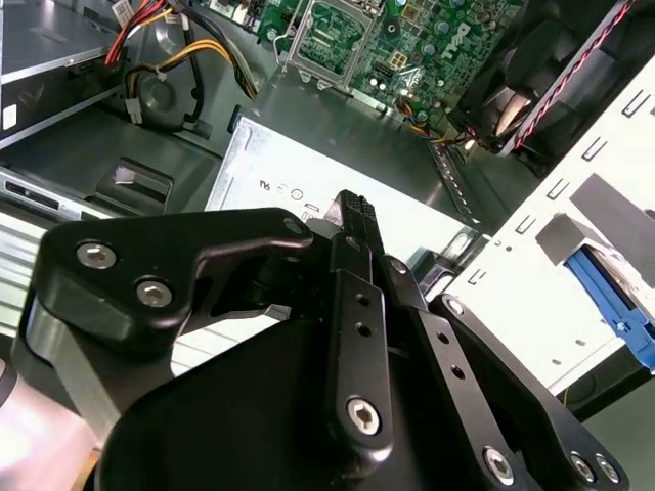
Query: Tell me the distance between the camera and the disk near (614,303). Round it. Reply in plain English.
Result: Estimated at 12 inches.
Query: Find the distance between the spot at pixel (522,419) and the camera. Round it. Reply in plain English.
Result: The depth is 4 inches.
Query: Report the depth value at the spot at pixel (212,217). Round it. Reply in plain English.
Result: 4 inches from the camera.
